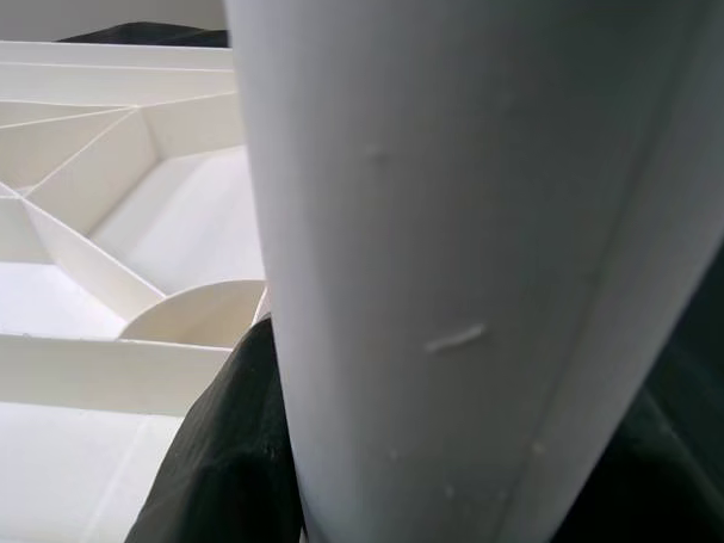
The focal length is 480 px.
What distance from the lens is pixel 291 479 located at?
0.202 ft

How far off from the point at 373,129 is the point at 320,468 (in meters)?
0.041

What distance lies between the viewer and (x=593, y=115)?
1.52 inches

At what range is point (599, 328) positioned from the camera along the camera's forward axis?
5.2 centimetres

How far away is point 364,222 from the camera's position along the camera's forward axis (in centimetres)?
4.7

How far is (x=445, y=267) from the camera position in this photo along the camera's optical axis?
4.7 centimetres

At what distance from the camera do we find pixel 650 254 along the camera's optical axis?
0.047m

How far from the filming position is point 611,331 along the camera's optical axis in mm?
52

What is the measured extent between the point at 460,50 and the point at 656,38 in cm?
1.5

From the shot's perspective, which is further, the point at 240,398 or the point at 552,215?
the point at 240,398

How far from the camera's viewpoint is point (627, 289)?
0.049 meters

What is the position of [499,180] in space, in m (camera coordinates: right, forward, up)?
(0.012, 0.042, 0.008)

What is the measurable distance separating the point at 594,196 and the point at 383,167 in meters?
0.019

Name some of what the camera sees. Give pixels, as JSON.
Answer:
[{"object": "leg", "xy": [486, 254]}]

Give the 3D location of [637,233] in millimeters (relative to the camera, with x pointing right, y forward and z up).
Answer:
(27, 46, 4)

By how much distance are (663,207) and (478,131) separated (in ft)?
0.065
